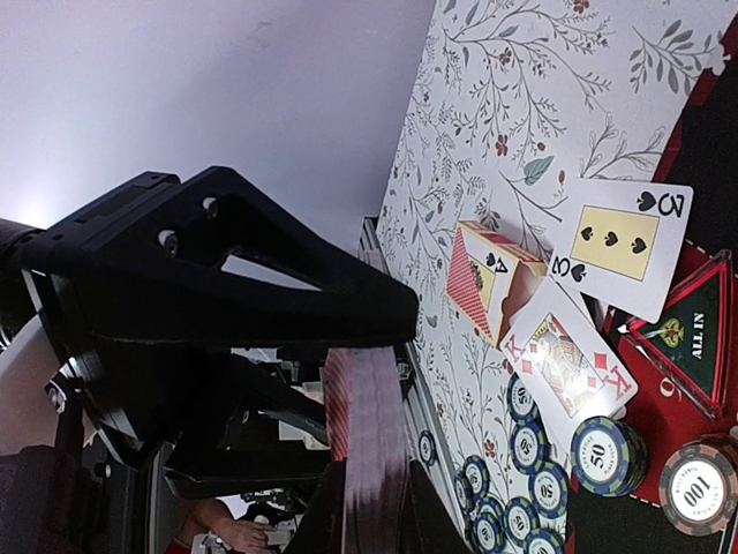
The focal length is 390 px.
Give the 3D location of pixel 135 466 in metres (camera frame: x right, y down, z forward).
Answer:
(-0.092, 0.075, 0.122)

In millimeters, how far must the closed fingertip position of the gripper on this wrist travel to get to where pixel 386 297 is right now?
47

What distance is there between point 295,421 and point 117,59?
53.6 cm

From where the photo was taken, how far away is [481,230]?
289mm

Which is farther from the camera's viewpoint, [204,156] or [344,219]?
[344,219]

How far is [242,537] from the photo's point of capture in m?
0.724

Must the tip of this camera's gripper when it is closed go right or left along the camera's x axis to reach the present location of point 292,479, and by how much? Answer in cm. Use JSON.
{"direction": "left", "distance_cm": 2.9}

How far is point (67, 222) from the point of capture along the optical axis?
8.5 cm

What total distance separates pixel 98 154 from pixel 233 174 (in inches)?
21.52

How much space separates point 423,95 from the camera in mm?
433

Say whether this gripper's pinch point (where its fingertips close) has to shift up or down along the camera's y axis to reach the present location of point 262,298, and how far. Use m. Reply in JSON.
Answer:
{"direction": "up", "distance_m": 0.047}

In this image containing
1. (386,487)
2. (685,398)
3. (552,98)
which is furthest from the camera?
(552,98)

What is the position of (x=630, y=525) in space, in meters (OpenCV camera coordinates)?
(0.132, 0.128, 0.142)

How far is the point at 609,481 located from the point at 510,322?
0.410ft

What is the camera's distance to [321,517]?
0.218ft

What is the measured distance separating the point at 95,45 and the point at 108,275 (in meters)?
0.540

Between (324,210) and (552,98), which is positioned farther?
(324,210)

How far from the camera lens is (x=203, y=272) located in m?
0.081

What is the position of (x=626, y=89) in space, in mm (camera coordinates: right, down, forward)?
(136, -98, 162)

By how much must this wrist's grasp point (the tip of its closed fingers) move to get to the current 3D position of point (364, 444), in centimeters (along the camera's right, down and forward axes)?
(-0.3, -2.0, -2.3)

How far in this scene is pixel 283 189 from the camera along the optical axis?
60.3cm

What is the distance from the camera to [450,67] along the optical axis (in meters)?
0.365

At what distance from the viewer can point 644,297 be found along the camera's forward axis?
14.8 cm

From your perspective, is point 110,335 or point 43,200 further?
point 43,200

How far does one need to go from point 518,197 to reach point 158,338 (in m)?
0.250

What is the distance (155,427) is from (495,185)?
0.278 metres

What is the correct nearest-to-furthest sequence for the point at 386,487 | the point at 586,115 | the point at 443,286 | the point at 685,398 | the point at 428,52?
the point at 386,487, the point at 685,398, the point at 586,115, the point at 443,286, the point at 428,52
